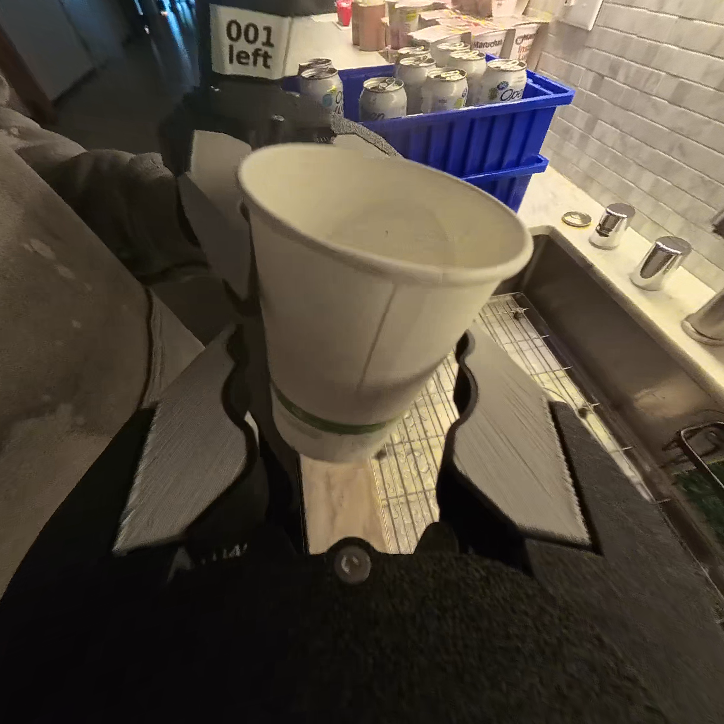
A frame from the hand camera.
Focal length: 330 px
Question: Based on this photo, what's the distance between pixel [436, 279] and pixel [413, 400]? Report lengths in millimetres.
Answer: Close to 61mm.

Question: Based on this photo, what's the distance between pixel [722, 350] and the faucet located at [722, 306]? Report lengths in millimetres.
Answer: Close to 62mm.

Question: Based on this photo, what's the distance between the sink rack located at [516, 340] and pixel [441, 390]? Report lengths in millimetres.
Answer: Close to 194mm.

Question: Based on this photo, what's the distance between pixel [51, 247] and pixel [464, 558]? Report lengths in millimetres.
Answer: Close to 221mm.

